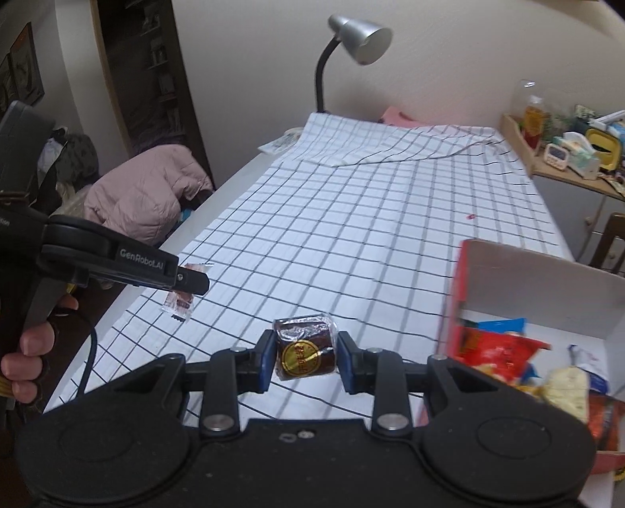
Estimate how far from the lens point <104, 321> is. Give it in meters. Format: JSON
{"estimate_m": 0.397}
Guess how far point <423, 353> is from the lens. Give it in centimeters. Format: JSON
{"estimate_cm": 31.4}
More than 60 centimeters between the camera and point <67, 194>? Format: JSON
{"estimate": true}
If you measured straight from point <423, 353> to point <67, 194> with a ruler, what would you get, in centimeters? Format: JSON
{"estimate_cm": 208.5}
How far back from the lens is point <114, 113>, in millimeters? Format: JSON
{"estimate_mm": 1609}
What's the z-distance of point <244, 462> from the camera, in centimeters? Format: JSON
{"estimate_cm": 4.3}
